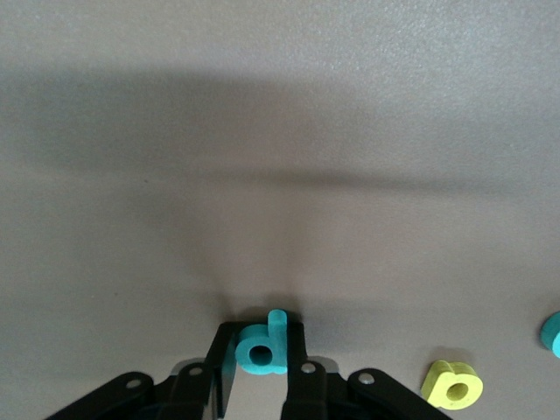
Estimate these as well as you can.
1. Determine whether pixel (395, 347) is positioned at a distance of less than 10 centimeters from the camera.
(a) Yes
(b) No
b
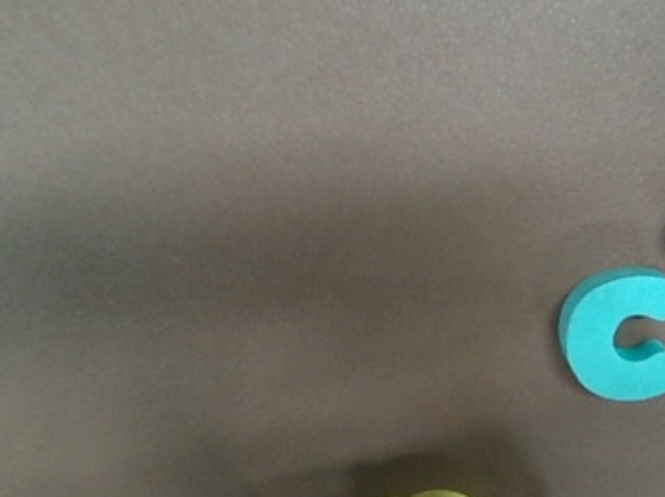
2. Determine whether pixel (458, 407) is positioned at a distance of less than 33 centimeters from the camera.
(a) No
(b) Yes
b
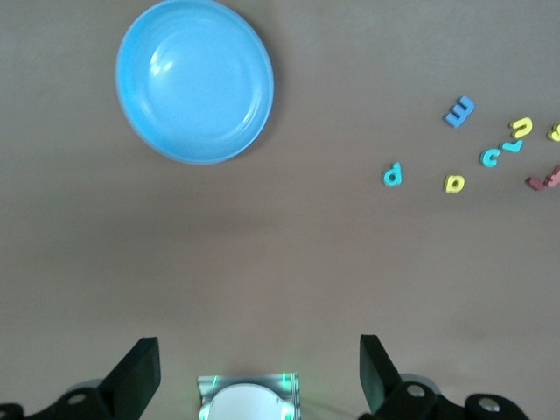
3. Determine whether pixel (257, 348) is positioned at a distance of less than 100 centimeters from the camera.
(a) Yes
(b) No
a
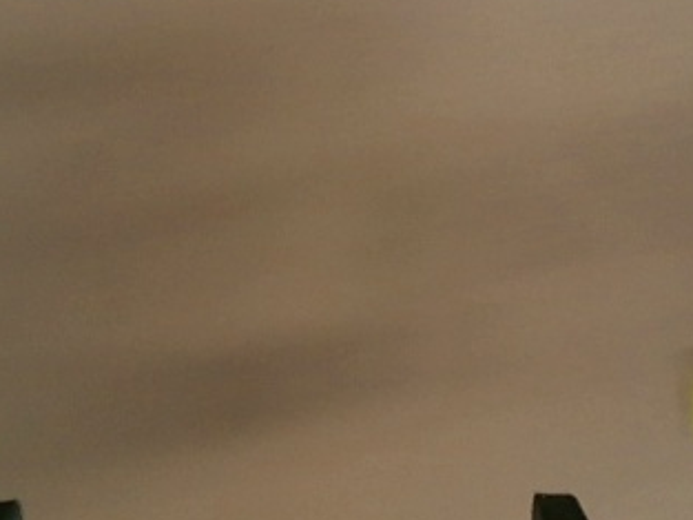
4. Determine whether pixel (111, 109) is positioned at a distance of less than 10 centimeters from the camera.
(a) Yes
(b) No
b
